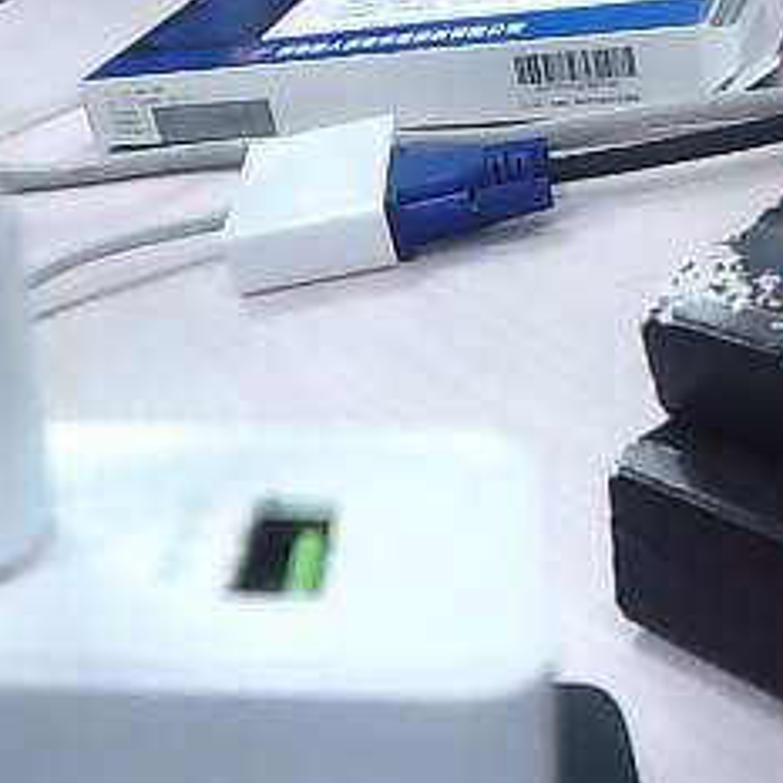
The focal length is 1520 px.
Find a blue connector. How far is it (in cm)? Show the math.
Position in the image: (445, 186)
Edge pixels: (387, 202), (548, 194)
Span in the image = √((548 − 387)² + (202 − 194)²) = 161 px
Actual span ≈ 3.6 cm
Distance from the camera = focal length × actual span ÷ span in the image = 1520 × 3.6 ÷ 161 = 34.0 cm
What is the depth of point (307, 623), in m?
0.069
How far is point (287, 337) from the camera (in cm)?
33.3
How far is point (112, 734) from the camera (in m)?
0.066
